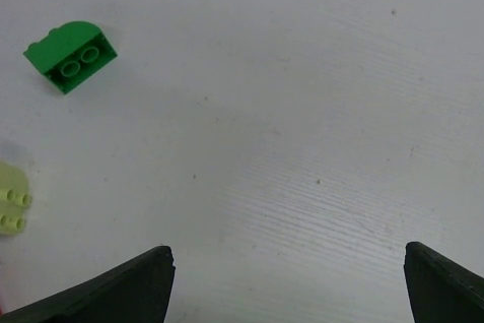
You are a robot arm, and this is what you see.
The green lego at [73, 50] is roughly 5 centimetres across.
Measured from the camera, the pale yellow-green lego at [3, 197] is 24 centimetres away.
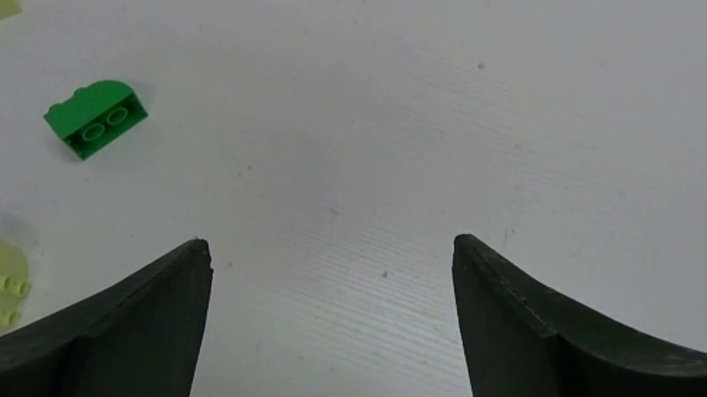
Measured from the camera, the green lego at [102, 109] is 31 centimetres away.
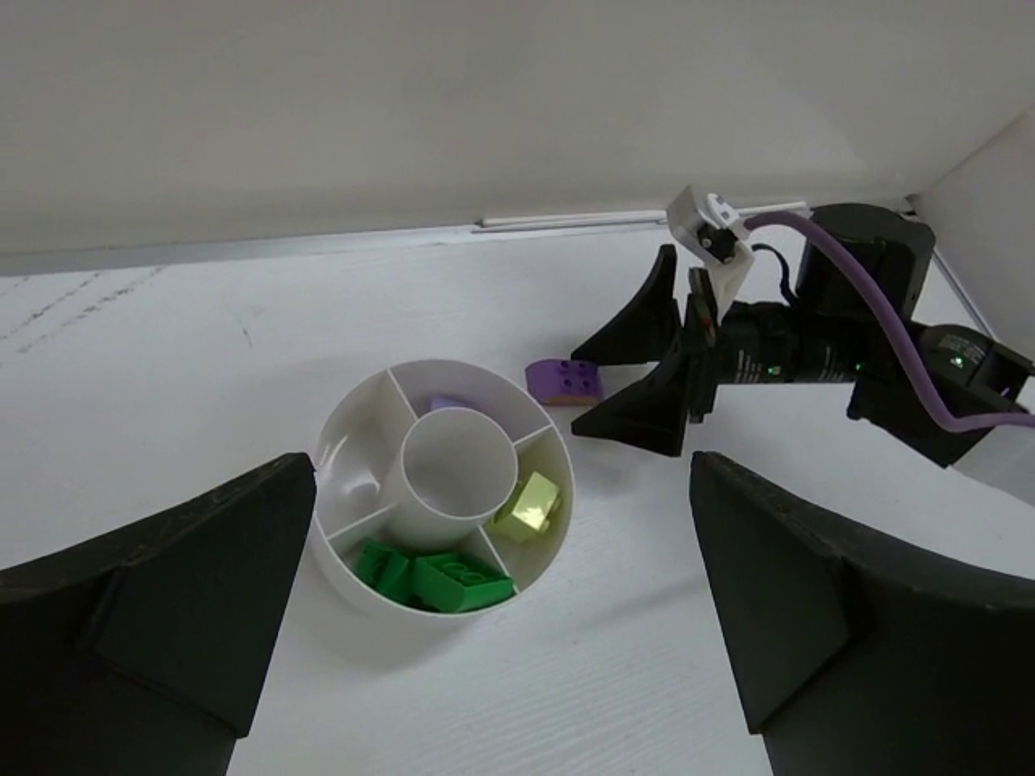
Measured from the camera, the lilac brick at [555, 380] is 49 centimetres away.
